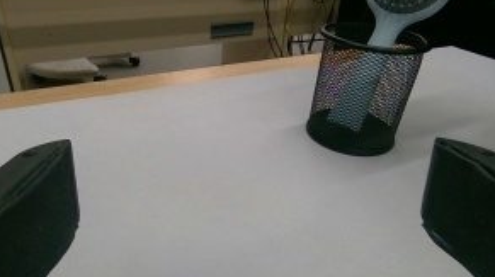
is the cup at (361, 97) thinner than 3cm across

No.

